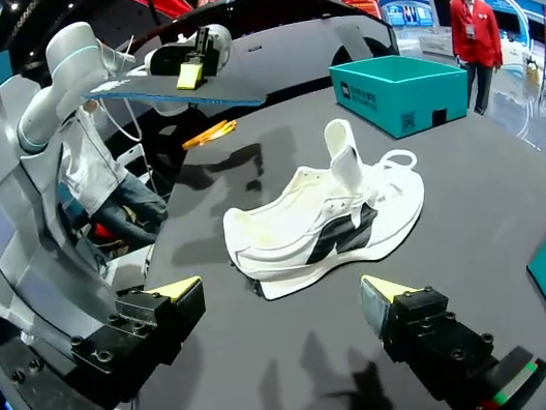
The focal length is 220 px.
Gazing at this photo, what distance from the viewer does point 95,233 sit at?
1.412 meters

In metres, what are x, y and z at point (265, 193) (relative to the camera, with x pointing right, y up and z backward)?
(-0.016, 0.025, -0.456)

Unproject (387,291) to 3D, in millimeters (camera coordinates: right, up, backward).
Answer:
(55, -42, -89)

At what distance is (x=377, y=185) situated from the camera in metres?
0.244

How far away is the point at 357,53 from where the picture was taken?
0.715 m

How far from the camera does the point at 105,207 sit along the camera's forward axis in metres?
1.021

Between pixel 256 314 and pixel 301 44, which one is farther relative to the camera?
pixel 301 44

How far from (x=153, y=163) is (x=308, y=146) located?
8.150ft

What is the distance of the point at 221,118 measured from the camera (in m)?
2.446

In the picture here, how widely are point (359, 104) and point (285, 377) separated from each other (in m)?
0.644

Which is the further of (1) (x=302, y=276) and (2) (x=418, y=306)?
(1) (x=302, y=276)

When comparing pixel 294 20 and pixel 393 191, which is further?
pixel 294 20

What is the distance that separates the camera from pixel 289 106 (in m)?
0.865

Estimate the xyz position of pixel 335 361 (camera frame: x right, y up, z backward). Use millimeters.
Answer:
(67, -172, -188)

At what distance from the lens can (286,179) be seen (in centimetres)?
46.6

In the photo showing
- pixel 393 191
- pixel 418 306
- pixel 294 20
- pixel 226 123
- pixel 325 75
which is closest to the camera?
pixel 418 306

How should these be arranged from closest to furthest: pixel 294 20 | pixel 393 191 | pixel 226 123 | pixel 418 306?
pixel 418 306
pixel 393 191
pixel 226 123
pixel 294 20

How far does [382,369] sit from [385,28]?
10.784ft

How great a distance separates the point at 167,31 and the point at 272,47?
125.3cm

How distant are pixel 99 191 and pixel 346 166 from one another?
1.334 m

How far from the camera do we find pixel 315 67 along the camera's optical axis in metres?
2.232

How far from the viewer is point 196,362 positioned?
0.229 meters

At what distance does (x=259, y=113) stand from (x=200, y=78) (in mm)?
752
